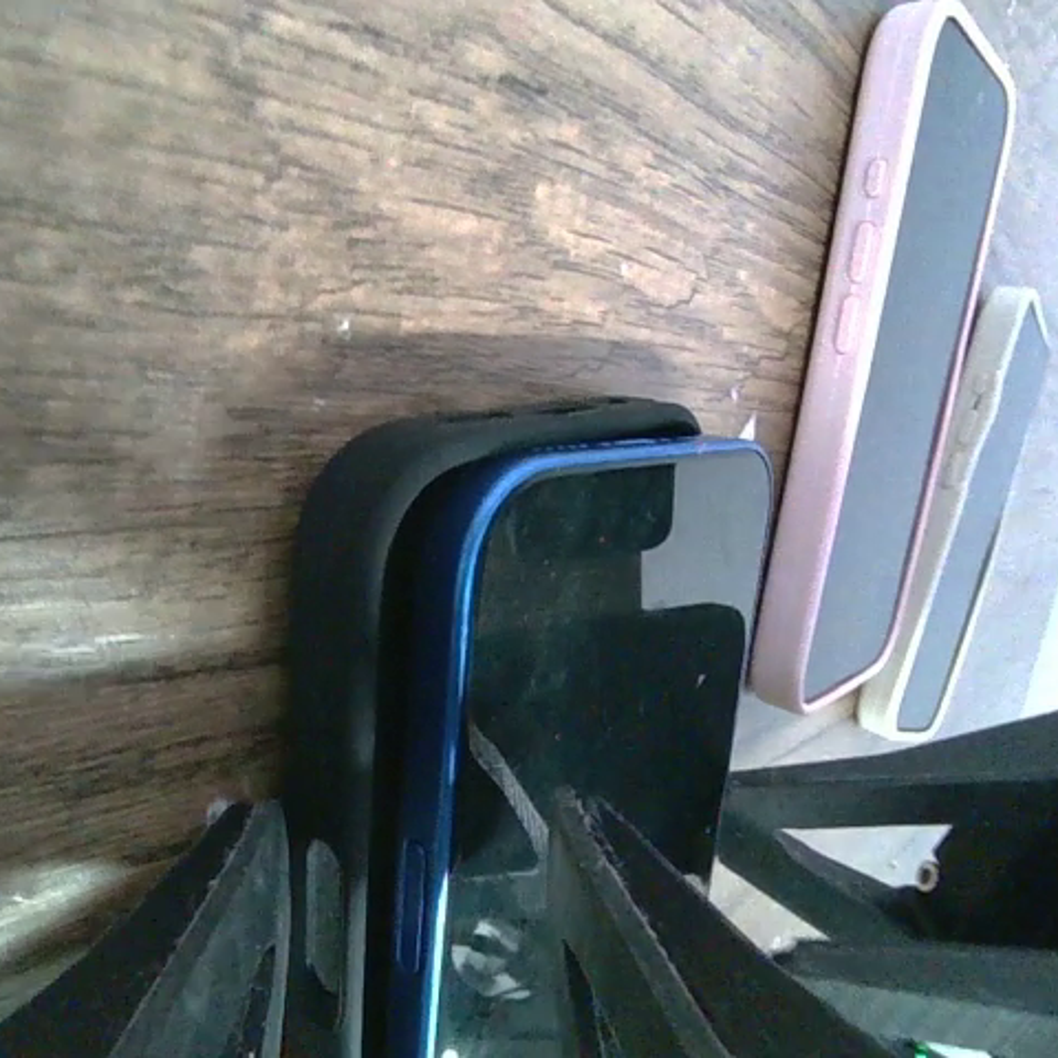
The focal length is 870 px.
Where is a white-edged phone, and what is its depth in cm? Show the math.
Position in the image: (904, 699)
Edge pixels: (893, 736), (1032, 293)
Apparent span = √((1032 − 893)² + (736 − 293)²) = 464 px
Actual span ≈ 14.8 cm
Depth = focal length × actual span / apparent span = 870 × 14.8 / 464 = 27.8 cm
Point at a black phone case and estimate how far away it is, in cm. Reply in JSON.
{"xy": [362, 497], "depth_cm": 8.4}
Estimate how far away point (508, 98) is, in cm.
10.1
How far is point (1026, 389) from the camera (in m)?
0.298
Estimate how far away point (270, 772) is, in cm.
9.7
